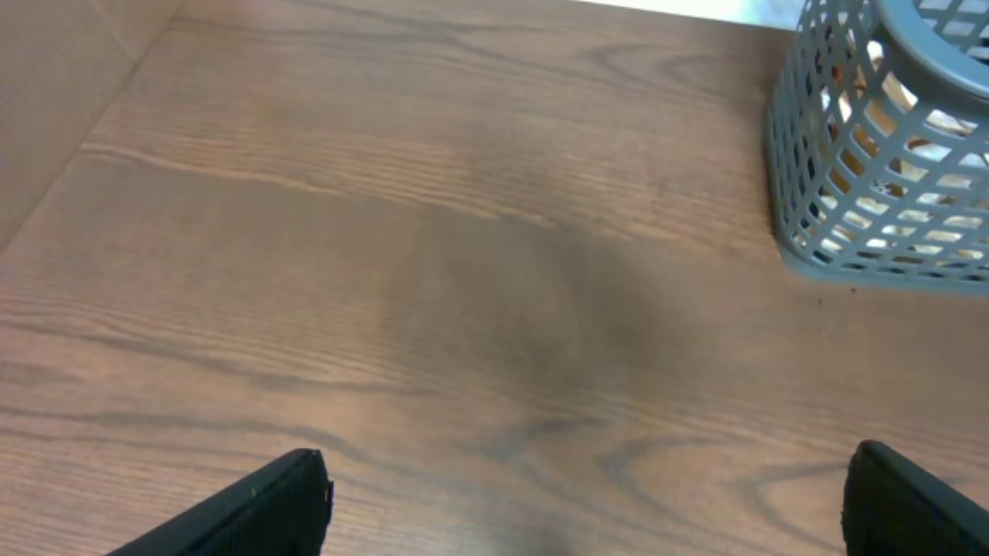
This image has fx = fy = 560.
In the gripper's forward direction, the gap from the tips to the basket located at (933, 149) measures 11.3 in.
Measured against the claw, the basket located at (933, 149) lies right.
